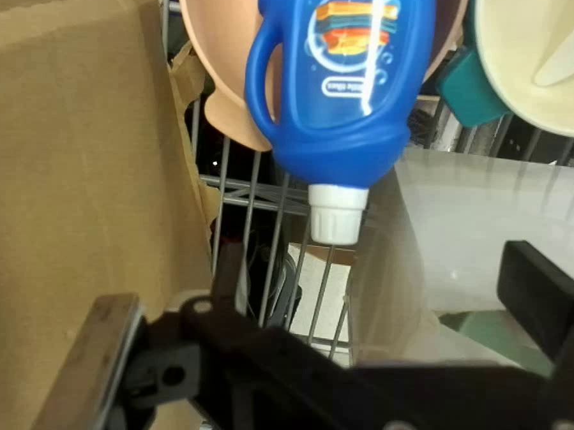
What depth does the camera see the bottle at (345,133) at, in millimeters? 177 millimeters
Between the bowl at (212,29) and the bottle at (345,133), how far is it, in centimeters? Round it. 9 centimeters
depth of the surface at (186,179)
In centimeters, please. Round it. 29 centimeters
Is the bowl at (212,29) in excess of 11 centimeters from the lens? Yes
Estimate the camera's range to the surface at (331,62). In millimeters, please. 176 millimeters
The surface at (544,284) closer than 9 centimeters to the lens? No
